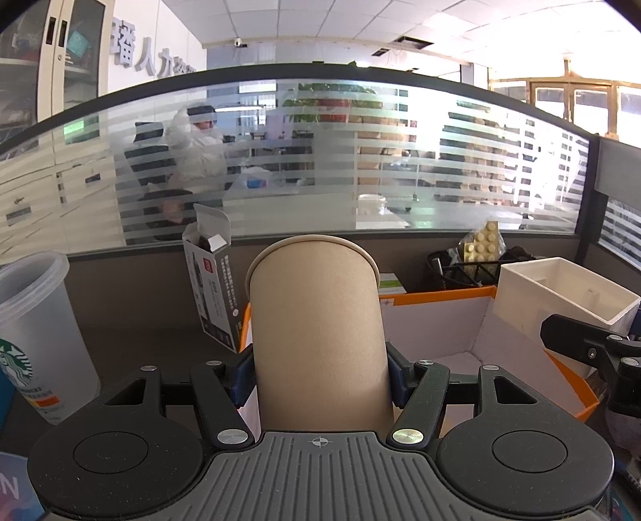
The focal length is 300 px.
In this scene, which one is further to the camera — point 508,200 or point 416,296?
point 508,200

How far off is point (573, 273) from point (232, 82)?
38.6cm

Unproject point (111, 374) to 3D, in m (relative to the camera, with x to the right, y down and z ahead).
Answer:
(-0.282, 0.131, 0.313)

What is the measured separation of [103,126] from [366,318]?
397 millimetres

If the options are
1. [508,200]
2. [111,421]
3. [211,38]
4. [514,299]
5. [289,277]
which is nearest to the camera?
[111,421]

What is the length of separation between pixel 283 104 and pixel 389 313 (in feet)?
0.870

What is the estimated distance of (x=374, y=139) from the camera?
1.110 ft

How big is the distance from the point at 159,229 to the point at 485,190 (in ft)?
1.524

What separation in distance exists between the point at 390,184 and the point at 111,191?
1.222 ft

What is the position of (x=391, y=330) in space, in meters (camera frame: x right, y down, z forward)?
(0.076, 0.059, 0.321)

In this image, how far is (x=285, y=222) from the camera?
375 mm

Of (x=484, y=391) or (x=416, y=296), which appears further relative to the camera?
(x=416, y=296)

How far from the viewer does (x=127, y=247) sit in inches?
13.85

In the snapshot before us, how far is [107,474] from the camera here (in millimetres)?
39

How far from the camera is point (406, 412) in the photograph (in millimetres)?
70

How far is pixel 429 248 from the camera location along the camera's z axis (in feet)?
1.337

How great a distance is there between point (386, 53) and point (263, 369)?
212.94 inches

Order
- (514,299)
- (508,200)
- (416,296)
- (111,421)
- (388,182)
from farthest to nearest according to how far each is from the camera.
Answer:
(508,200) > (388,182) > (416,296) > (514,299) > (111,421)

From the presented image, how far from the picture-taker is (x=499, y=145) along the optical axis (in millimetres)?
354

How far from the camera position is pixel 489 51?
310.8 centimetres

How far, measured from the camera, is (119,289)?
37.0 cm

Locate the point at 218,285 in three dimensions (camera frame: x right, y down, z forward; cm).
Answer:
(-11.5, 1.0, 31.7)

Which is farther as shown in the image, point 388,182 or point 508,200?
point 508,200
